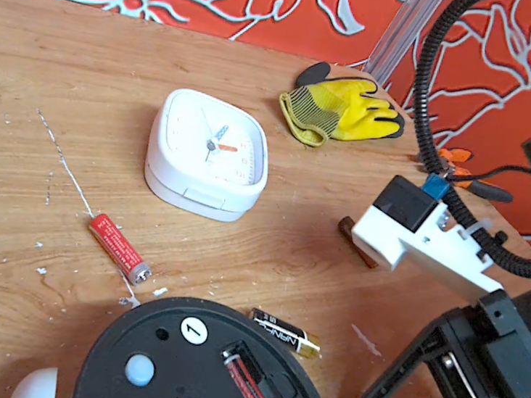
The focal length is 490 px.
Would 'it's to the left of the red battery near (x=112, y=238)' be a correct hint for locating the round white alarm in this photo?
No.
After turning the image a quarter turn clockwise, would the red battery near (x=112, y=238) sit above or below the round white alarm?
Above.
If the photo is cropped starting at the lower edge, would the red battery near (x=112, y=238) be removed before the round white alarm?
Yes.
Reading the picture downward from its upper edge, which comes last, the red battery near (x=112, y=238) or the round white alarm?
The red battery.
